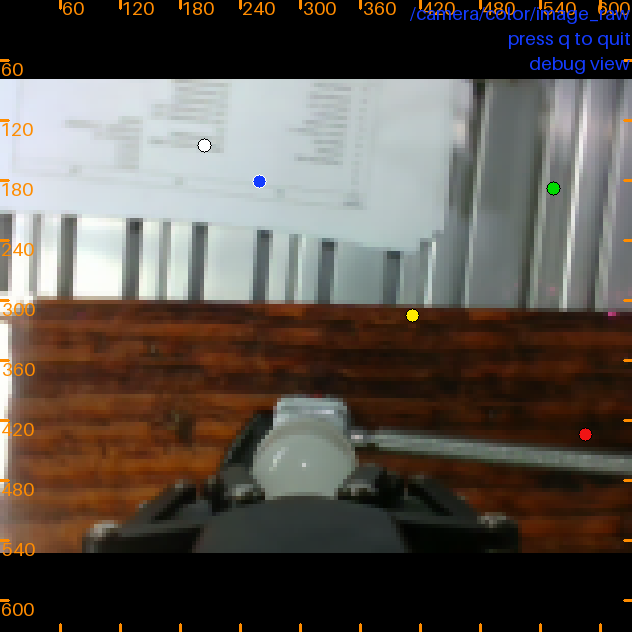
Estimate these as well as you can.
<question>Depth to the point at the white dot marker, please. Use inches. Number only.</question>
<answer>13.9</answer>
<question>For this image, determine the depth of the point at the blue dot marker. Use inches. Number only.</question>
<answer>13.9</answer>
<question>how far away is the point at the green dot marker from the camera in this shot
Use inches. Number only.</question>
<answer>13.9</answer>
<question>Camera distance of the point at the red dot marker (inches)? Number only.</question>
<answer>14.0</answer>
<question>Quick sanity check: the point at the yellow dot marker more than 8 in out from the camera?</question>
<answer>Yep.</answer>
